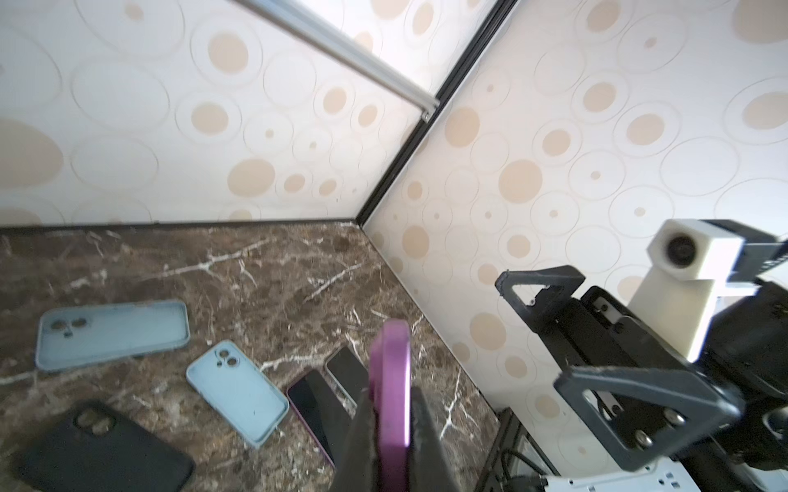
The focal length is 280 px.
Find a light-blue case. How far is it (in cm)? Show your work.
Pixel: (236, 390)
Endpoints: (203, 354), (274, 428)
Size in the image = sqrt((274 - 203)^2 + (428 - 354)^2) = 103 px
Actual size ≈ 15.4 cm
Depth = focal length * actual size / size in the image = 280 * 15.4 / 103 = 41.9 cm
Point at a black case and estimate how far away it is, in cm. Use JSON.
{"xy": [101, 451], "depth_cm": 30.9}
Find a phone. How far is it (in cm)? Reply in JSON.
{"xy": [390, 374], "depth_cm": 7.4}
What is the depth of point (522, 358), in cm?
75.2
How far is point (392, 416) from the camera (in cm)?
7.0
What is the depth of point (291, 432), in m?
0.430
